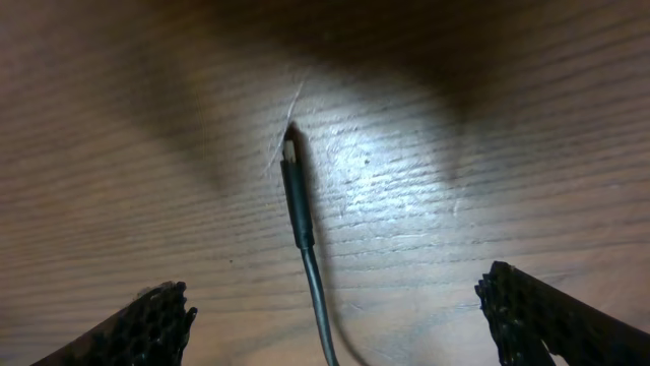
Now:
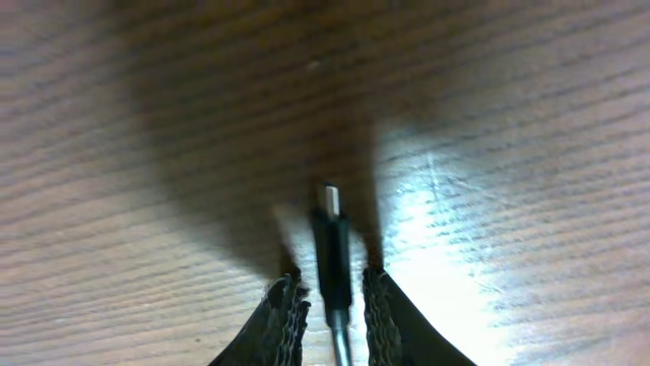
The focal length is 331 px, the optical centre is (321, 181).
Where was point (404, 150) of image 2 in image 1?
[395, 103]
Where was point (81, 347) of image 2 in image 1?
[142, 262]
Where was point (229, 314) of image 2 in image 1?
[257, 238]
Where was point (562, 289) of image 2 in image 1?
[528, 228]
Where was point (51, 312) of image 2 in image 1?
[122, 230]
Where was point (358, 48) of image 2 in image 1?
[360, 22]
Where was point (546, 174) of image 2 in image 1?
[508, 125]
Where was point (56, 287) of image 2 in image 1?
[128, 208]
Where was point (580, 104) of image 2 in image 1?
[531, 67]
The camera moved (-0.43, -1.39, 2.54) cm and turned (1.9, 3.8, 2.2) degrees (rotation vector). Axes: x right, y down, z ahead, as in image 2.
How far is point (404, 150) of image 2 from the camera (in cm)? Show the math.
Same point in image 1: (395, 103)
Lens distortion: small
Without the rotation = (395, 103) rotated by (-1.9, -3.8, -2.2) degrees = (369, 113)
Parallax in y = 113 - 150 = -37 px
Pixels from centre = 113 - 181 = -68 px
Depth = (focal length * move down - pixels from centre * move ahead) / parallax = (331 * (-1.39) - (-68) * 2.54) / (-37) = (-460.09 - (-172.72)) / (-37) = -287.37 / (-37) = 7.8 cm
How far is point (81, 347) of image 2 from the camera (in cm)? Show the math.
Same point in image 1: (142, 262)
Lens distortion: small
Without the rotation = (142, 262) rotated by (-1.9, -3.8, -2.2) degrees = (114, 285)
Parallax in y = 285 - 347 = -62 px
Pixels from centre = 285 - 181 = 104 px
Depth = (focal length * move down - pixels from centre * move ahead) / parallax = (331 * (-1.39) - 104 * 2.54) / (-62) = (-460.09 - 264.16) / (-62) = -724.25 / (-62) = 11.7 cm
